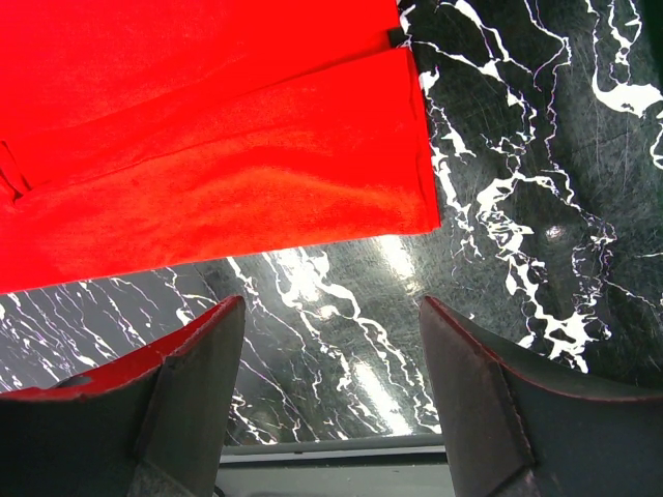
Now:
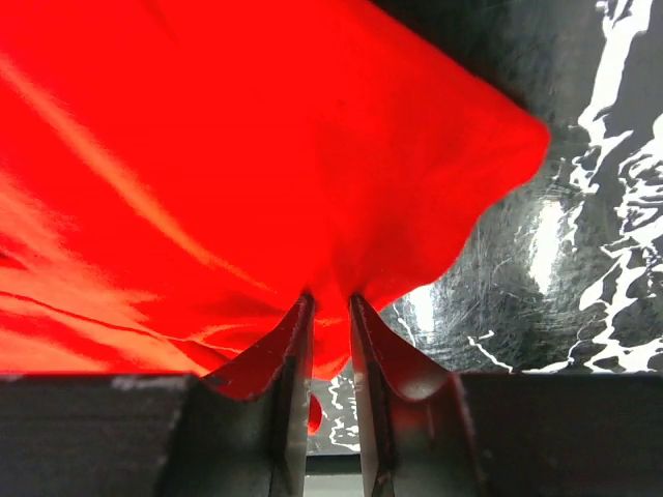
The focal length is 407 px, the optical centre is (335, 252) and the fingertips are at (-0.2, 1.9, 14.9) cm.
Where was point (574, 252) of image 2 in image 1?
[484, 260]
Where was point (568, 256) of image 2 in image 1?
[483, 262]
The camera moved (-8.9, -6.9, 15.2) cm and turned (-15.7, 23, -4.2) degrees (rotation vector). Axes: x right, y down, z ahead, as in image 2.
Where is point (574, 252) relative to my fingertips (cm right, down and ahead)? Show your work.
Match in image 1: (484, 260)
Lens distortion: small
With the camera's turn undone = (484, 260) rotated by (15.7, -23, 4.2) degrees = (319, 153)
Disparity in x = 319 - 574 = -255 px
Pixels from centre = 319 - 335 = -16 px
Depth = (focal length * move right - pixels from centre * move ahead) / disparity = (407 * (-8.9) - (-16) * 15.2) / (-255) = (-3622.3 - (-243.2)) / (-255) = -3379.1 / (-255) = 13.3 cm
Right of the camera = (x - centre x) * depth / focal length = (574 - 335) * 13.3 / 407 = 7.8 cm
Down from the camera = (y - centre y) * depth / focal length = (252 - 252) * 13.3 / 407 = 0.0 cm
From the fingertips = (right, down, depth) - fingertips = (7.8, 0.0, 13.3) - (-0.2, 1.9, 14.9) = (8.0, -1.9, -1.6) cm
Would the fingertips close on that exact spot? no
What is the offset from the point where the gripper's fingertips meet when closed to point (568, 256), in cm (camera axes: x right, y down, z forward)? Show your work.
Match in image 1: (483, 262)
Lens distortion: small
With the camera's turn undone = (483, 262) rotated by (15.7, -23, 4.2) degrees = (317, 154)
Disparity in x = 317 - 568 = -251 px
Pixels from centre = 317 - 335 = -18 px
Depth = (focal length * move right - pixels from centre * move ahead) / disparity = (407 * (-8.9) - (-18) * 15.2) / (-251) = (-3622.3 - (-273.6)) / (-251) = -3348.7 / (-251) = 13.3 cm
Right of the camera = (x - centre x) * depth / focal length = (568 - 335) * 13.3 / 407 = 7.6 cm
Down from the camera = (y - centre y) * depth / focal length = (256 - 252) * 13.3 / 407 = 0.1 cm
From the fingertips = (right, down, depth) - fingertips = (7.6, 0.1, 13.3) - (-0.2, 1.9, 14.9) = (7.8, -1.8, -1.6) cm
Would the fingertips close on that exact spot? no
